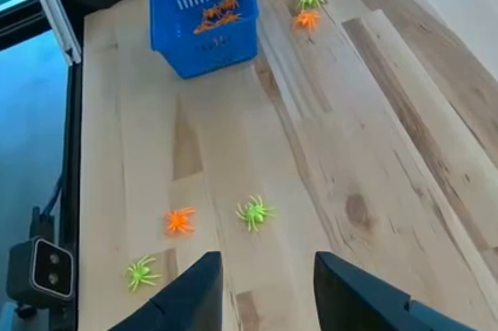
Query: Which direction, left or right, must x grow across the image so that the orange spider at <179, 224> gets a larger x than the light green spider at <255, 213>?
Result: Left.
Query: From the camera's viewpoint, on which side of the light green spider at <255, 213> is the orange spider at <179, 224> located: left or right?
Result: Left.
